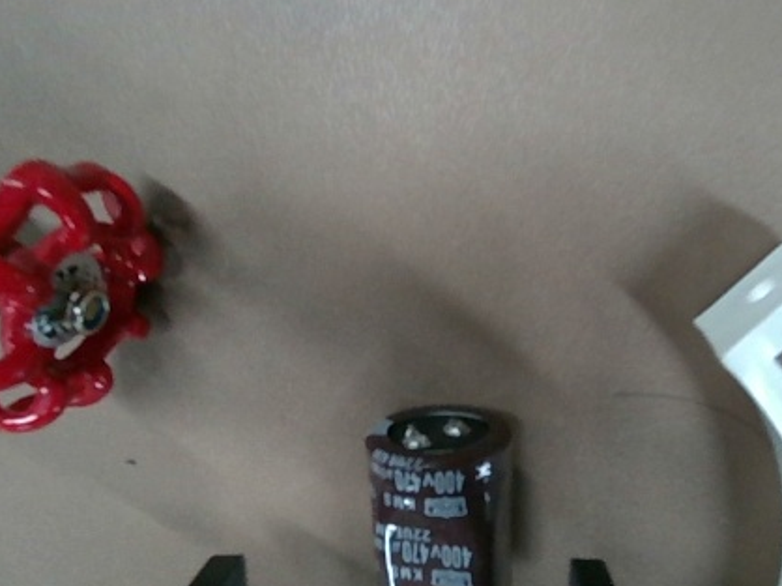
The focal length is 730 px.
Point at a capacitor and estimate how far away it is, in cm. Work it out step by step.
Location: (438, 459)
Opposite edges: (378, 566), (509, 564)
Span in the image = sqrt((509 - 378)**2 + (566 - 564)**2) = 131 px
Actual span ~ 2.7 cm
Distance from the camera = focal length * actual span / span in the image = 730 * 2.7 / 131 = 15.0 cm
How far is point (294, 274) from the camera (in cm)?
15.6
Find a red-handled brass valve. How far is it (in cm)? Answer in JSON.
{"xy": [60, 293], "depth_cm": 12.4}
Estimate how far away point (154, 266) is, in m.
0.144
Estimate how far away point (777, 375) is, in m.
0.135
